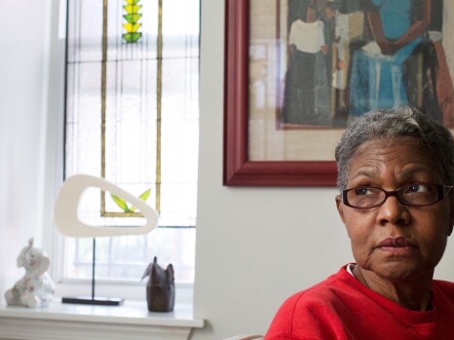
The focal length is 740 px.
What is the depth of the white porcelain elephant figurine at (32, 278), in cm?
266.4
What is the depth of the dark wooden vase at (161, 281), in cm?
257.6
